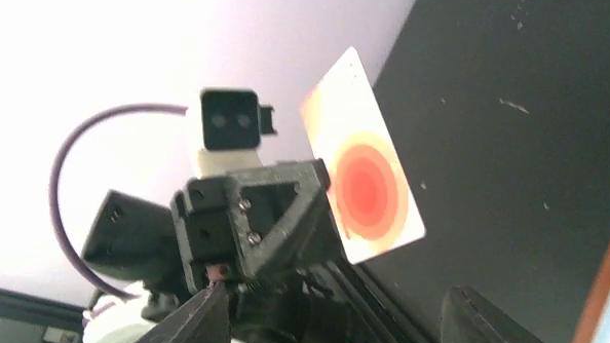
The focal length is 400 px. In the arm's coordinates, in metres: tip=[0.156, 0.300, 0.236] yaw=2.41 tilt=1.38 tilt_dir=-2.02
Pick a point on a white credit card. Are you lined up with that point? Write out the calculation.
White credit card: at (371, 197)
Spot straight below the gripper: below the picture
Error right in the picture ≈ -0.023 m
Error up in the picture ≈ 0.068 m
Picture right, in the arm's axes = (cos(yaw), sin(yaw)) = (cos(2.41), sin(2.41)) = (-0.744, 0.668)
Picture up, in the arm's axes = (-sin(yaw), cos(yaw)) = (-0.668, -0.744)
Move = error right * picture right + error up * picture up = -0.023 * (-0.744, 0.668) + 0.068 * (-0.668, -0.744) = (-0.028, -0.066) m
New position = tip + move = (0.156, 0.300) + (-0.028, -0.066) = (0.128, 0.234) m
Distance to move = sqrt((-0.028)^2 + (-0.066)^2) = 0.072 m
Lined up (within 0.02 m)? 0.072 >= 0.02, so no
